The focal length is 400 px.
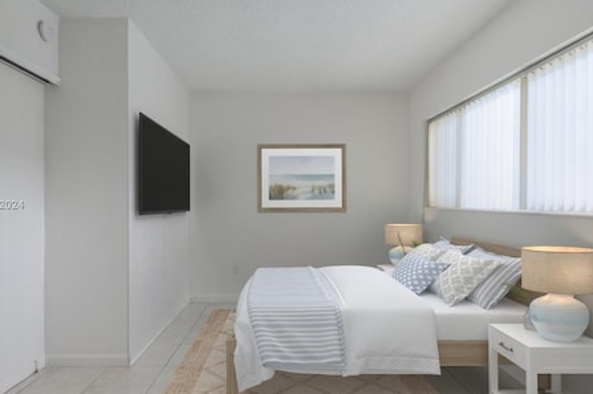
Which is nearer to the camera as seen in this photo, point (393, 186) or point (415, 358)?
point (415, 358)

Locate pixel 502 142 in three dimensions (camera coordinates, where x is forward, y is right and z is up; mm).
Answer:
(3520, 1732, 457)

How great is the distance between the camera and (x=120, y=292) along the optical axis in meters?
3.18

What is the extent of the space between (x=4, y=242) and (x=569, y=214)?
144 inches

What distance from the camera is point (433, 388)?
2860 millimetres

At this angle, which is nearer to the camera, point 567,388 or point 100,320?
point 567,388

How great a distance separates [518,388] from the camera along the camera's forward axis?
9.30 feet

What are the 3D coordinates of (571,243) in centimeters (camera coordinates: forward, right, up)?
(253, 166, -28)

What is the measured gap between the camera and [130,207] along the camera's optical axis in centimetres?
326

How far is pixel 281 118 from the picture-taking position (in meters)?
5.39

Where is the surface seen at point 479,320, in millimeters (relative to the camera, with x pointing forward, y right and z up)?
(2621, 1162, -789)

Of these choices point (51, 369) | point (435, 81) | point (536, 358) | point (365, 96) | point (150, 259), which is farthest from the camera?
point (365, 96)

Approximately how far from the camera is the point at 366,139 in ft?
17.9

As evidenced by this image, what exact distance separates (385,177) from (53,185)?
3.90 metres

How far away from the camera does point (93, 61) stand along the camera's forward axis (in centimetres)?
321

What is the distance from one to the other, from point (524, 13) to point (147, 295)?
377 centimetres

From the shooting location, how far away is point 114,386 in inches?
110

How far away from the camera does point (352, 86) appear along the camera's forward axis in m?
5.17

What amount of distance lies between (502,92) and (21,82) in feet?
12.4

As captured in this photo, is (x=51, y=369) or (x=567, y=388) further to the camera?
(x=51, y=369)

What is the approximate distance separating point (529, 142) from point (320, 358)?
2.21 metres

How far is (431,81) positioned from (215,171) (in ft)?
9.38

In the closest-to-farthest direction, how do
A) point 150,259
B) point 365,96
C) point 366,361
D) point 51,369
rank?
1. point 366,361
2. point 51,369
3. point 150,259
4. point 365,96
